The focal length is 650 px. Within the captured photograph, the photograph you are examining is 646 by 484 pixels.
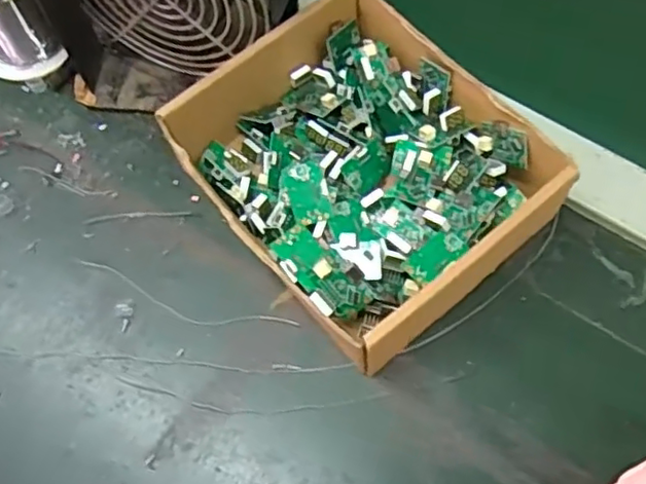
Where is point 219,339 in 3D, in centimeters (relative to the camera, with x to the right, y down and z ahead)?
(-5.2, 5.0, 33.3)

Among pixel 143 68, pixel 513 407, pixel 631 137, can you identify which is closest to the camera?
pixel 513 407

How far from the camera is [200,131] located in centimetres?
35.7

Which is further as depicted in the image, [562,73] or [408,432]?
[562,73]

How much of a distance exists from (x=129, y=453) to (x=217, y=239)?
0.116 m

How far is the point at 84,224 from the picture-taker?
1.206 ft

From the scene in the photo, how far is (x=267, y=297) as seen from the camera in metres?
0.341

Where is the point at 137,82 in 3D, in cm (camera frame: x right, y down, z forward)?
(-11.1, -9.5, 40.0)

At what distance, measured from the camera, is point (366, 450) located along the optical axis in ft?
1.013

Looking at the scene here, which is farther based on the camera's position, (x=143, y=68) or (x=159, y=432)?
(x=143, y=68)

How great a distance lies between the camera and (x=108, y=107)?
1.308 feet

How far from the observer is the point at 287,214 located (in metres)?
0.339

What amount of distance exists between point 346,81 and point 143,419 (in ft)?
0.685

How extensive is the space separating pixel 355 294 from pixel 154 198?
13.8 cm

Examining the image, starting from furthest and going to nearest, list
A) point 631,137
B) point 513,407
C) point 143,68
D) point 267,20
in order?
point 631,137 > point 143,68 > point 267,20 > point 513,407

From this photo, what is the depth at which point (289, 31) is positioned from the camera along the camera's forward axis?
35.3 cm

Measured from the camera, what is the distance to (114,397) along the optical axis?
325mm

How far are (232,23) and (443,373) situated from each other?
0.214 meters

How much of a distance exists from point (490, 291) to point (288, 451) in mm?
129

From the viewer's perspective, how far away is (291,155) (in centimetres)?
36.1

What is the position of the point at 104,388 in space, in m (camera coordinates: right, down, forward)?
(-0.108, 0.073, 0.327)

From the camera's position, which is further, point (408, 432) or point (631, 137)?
point (631, 137)

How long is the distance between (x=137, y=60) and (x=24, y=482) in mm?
248
